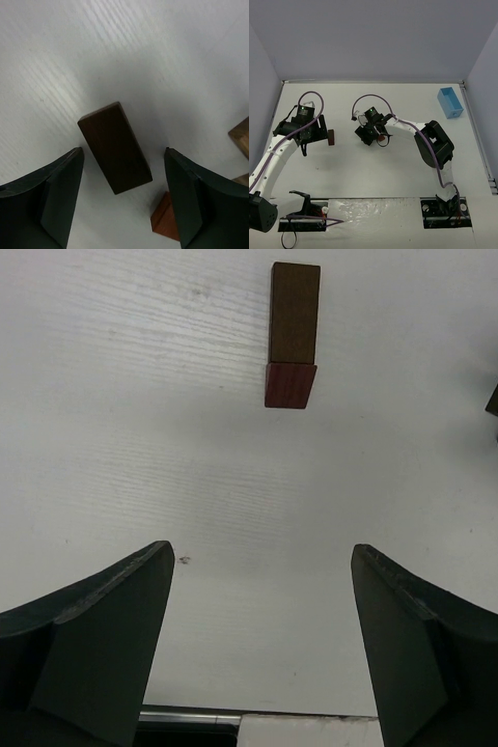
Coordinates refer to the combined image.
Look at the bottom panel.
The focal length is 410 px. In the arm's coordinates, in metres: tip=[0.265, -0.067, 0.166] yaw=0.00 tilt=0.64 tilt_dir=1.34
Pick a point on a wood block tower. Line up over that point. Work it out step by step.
Wood block tower: pixel (292, 337)
Spot straight below the gripper: (234, 474)
Error right in the picture ≈ 0.035 m
Error up in the picture ≈ 0.090 m
Picture right, in the arm's axes = (cos(yaw), sin(yaw)) = (cos(0.00), sin(0.00)) = (1.000, 0.000)
Picture up, in the arm's axes = (-sin(yaw), cos(yaw)) = (0.000, 1.000)
Move = error right × picture right + error up × picture up = 0.035 × (1.000, 0.000) + 0.090 × (0.000, 1.000) = (0.035, 0.090) m
Target = tip + move = (0.265, -0.067) + (0.035, 0.090) = (0.300, 0.023) m
Distance to move = √(0.035² + 0.090²) = 0.097 m
Lined up to begin with (within 0.02 m)? 0.097 ≥ 0.02, so no
